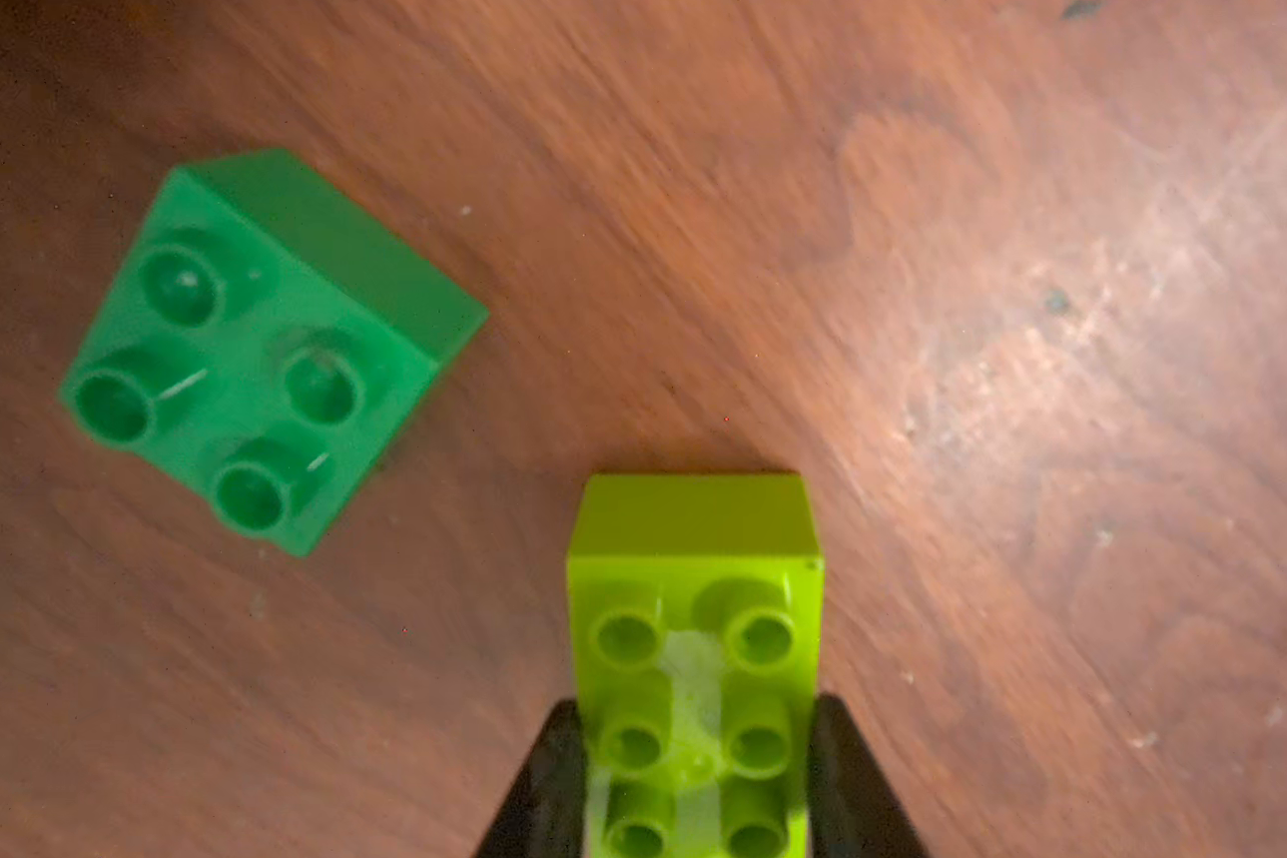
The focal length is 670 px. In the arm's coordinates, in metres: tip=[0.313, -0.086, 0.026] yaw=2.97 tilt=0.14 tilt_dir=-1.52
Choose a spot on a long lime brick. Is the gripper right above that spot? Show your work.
Long lime brick: at (690, 545)
Where the gripper would land: (704, 715)
Gap right in the picture ≈ -0.002 m
Gap up in the picture ≈ 0.028 m
Picture right, in the arm's axes = (cos(yaw), sin(yaw)) = (cos(2.97), sin(2.97)) = (-0.985, 0.171)
Picture up, in the arm's axes = (-sin(yaw), cos(yaw)) = (-0.171, -0.985)
Move = gap right · picture right + gap up · picture up = -0.002 · (-0.985, 0.171) + 0.028 · (-0.171, -0.985) = (-0.003, -0.028) m
Goal = tip + move = (0.313, -0.086) + (-0.003, -0.028) = (0.310, -0.114) m
Length of the move = √((-0.003)² + (-0.028)²) = 0.028 m
Lined up (within 0.02 m)? 0.028 ≥ 0.02, so no
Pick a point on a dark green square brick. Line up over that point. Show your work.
Dark green square brick: at (267, 351)
Where the gripper would land: (704, 715)
Gap right in the picture ≈ -0.050 m
Gap up in the picture ≈ 0.052 m
Picture right, in the arm's axes = (cos(yaw), sin(yaw)) = (cos(2.97), sin(2.97)) = (-0.985, 0.171)
Picture up, in the arm's axes = (-sin(yaw), cos(yaw)) = (-0.171, -0.985)
Move = gap right · picture right + gap up · picture up = -0.050 · (-0.985, 0.171) + 0.052 · (-0.171, -0.985) = (0.040, -0.060) m
Goal = tip + move = (0.313, -0.086) + (0.040, -0.060) = (0.353, -0.146) m
Length of the move = √(0.040² + (-0.060)²) = 0.072 m
Already lined up (within 0.02 m)? 0.072 ≥ 0.02, so no
